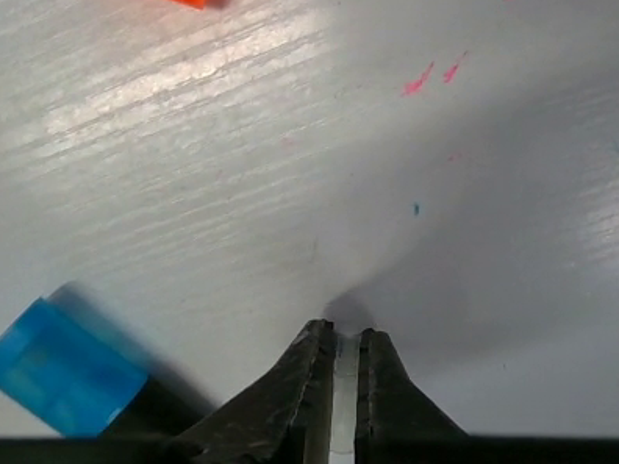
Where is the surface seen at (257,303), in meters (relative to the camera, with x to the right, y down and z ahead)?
(-0.013, 0.018, 0.153)

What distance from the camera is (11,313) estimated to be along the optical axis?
0.162 meters

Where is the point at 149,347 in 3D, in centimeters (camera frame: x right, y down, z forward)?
(-4.1, 3.0, 16.0)

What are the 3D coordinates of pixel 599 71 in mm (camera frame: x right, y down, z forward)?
(62, -35, 128)

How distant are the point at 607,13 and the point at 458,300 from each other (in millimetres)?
71

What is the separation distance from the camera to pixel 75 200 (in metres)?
0.151

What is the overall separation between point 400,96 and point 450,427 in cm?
7.7

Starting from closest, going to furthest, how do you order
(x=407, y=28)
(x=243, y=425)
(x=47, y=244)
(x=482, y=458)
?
(x=482, y=458) < (x=243, y=425) < (x=407, y=28) < (x=47, y=244)

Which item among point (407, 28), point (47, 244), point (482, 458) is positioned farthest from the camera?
point (47, 244)

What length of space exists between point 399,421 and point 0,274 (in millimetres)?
117

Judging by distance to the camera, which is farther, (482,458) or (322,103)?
(322,103)

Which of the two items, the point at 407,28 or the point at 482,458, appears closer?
the point at 482,458

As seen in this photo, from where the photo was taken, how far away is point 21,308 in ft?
0.528

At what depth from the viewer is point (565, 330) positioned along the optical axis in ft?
0.478

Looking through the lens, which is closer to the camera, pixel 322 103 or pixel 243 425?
pixel 243 425

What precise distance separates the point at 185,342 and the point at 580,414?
10.4 cm

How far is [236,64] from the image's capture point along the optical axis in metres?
0.138

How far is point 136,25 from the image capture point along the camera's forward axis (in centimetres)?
13.8

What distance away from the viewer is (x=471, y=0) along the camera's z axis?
0.128 meters

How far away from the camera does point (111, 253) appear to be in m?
0.154

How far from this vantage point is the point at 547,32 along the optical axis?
0.418 feet

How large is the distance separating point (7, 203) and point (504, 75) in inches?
4.67

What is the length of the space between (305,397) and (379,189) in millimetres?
60
